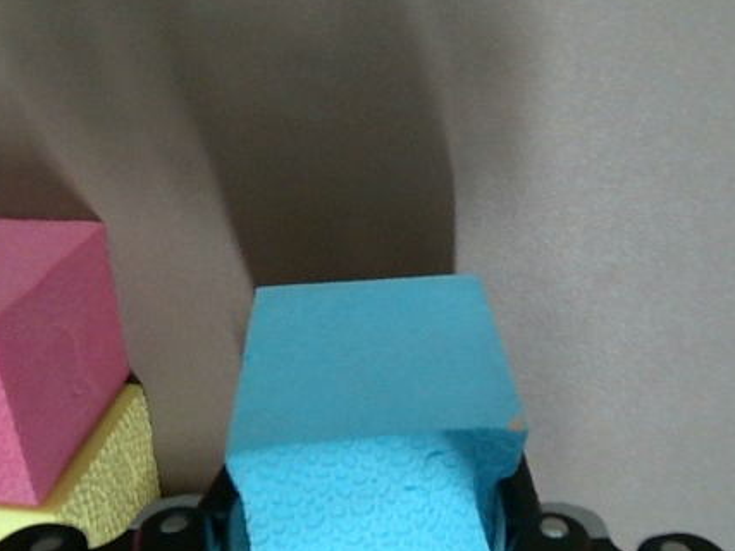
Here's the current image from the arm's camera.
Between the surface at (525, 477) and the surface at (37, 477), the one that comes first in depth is the surface at (525, 477).
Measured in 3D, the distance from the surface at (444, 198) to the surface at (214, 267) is 3.0 inches.
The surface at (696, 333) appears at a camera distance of 8.1 inches.
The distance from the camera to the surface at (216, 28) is 7.0 inches.
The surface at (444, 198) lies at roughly 7.6 inches from the camera.
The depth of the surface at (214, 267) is 8.5 inches.
